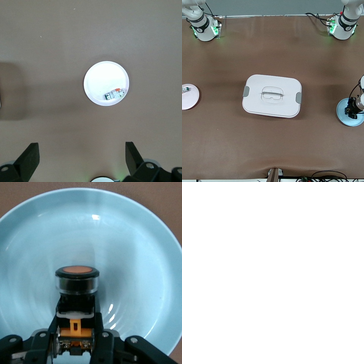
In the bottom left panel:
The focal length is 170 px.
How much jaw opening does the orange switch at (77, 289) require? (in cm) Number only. 3.1
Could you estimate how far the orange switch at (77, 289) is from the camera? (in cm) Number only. 11.9
